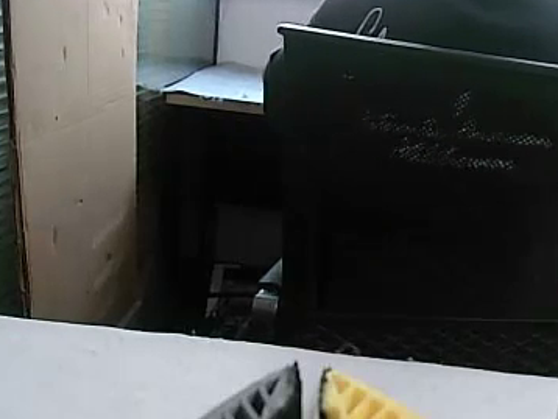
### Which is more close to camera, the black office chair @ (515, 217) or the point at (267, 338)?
the black office chair @ (515, 217)

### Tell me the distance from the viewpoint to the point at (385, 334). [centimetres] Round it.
~75 cm

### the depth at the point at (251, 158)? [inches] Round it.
~81 in

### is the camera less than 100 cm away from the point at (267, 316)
yes

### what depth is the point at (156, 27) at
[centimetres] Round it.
~161 cm

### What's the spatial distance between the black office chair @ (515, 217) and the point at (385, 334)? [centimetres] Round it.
~19 cm

